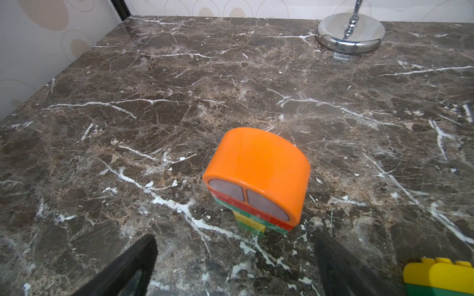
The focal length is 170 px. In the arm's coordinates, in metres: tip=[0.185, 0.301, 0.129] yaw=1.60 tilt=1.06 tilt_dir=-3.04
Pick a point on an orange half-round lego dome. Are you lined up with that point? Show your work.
Orange half-round lego dome: pixel (255, 160)
Spot straight below the gripper: (250, 254)
Offset right in the image ≈ 0.013 m
Offset up in the image ≈ 0.032 m
Image right, in the arm's axes = (cos(yaw), sin(yaw)) = (cos(1.60), sin(1.60)) = (-0.029, 1.000)
Image up, in the arm's axes = (-sin(yaw), cos(yaw)) = (-1.000, -0.029)
Move = offset right × image right + offset up × image up = 0.013 × (-0.029, 1.000) + 0.032 × (-1.000, -0.029) = (-0.032, 0.012) m
Target = tip + move = (0.185, 0.301) + (-0.032, 0.012) = (0.153, 0.313) m
Distance to move = √((-0.032)² + 0.012²) = 0.034 m
Lined up (within 0.02 m)? 0.034 ≥ 0.02, so no
